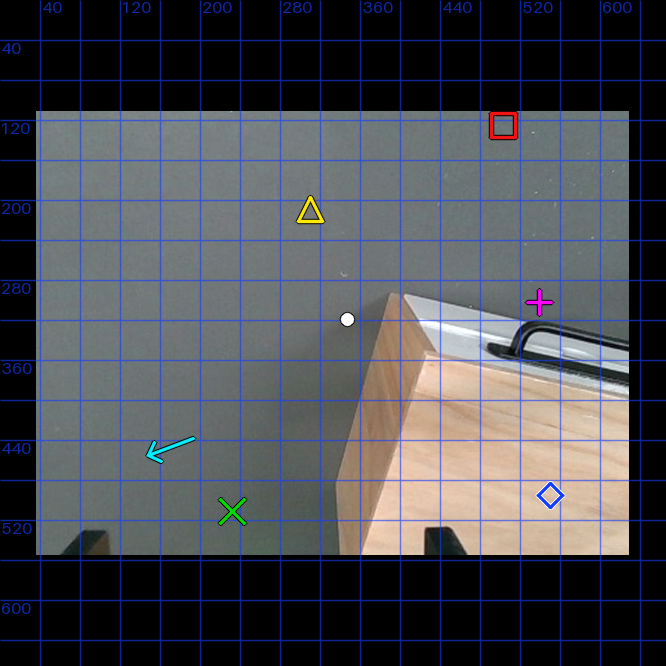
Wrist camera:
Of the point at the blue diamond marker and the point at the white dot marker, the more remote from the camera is the point at the white dot marker.
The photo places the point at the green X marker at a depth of 68.2cm.
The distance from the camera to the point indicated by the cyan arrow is 65.5cm.
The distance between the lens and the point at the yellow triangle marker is 57.7cm.
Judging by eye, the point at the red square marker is 56.1cm from the camera.
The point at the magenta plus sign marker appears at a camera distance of 61.5cm.
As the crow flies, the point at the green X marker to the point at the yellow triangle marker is 39.1cm.
